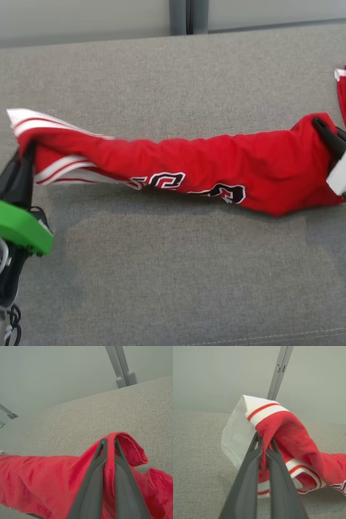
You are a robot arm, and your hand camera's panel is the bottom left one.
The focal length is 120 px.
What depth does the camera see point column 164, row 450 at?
Estimated at 16.5 centimetres.
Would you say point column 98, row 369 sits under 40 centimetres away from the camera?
nope
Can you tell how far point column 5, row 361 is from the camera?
Depth: 68.2 centimetres.
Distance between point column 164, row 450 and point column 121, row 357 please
It comes to 51.3 centimetres.
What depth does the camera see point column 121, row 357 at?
Maybe 51.5 centimetres.
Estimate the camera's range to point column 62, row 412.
40.0 centimetres or so.
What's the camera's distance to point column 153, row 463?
Looks like 16.3 centimetres.
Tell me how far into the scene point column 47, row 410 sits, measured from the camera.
Roughly 47.4 centimetres from the viewpoint.
